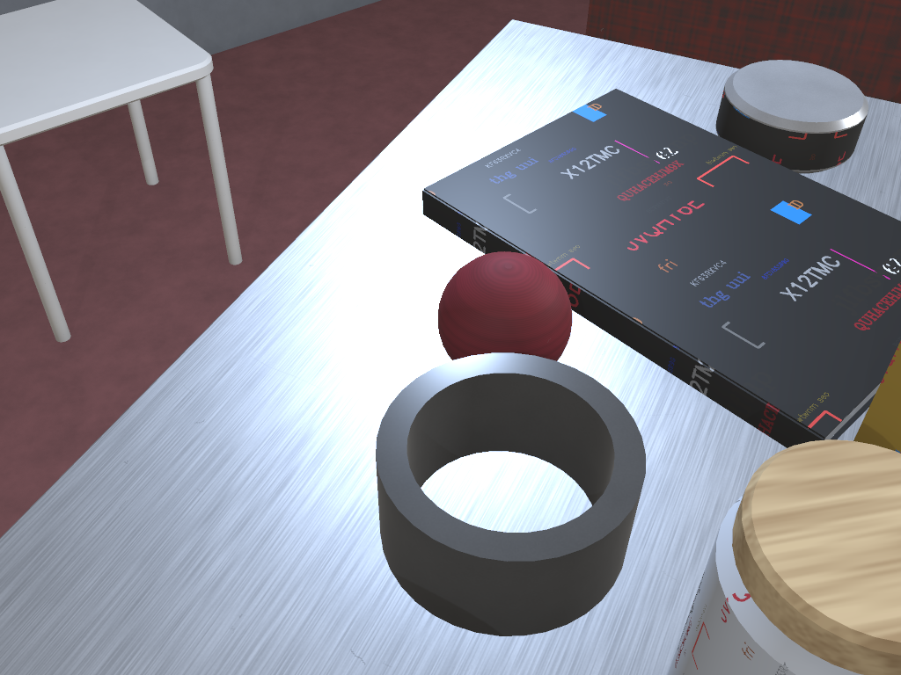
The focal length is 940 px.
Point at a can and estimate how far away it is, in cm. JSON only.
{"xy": [793, 114], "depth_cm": 55.0}
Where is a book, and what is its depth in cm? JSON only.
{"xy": [698, 258], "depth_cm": 47.8}
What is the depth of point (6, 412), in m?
1.68
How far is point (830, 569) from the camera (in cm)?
22.3
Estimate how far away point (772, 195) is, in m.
0.52
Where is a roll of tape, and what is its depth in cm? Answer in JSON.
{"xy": [523, 422], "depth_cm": 39.2}
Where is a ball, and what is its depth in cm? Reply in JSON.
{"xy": [504, 308], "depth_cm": 39.3}
